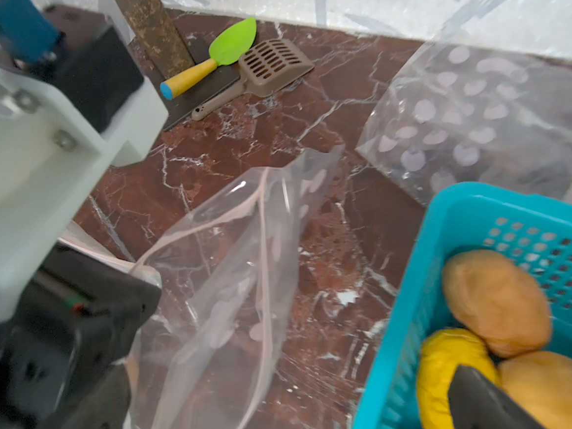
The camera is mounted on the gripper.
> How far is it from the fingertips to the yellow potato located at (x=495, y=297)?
226 millimeters
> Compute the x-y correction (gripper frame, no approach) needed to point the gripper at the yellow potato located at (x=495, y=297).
right by 159 millimeters, then down by 93 millimeters
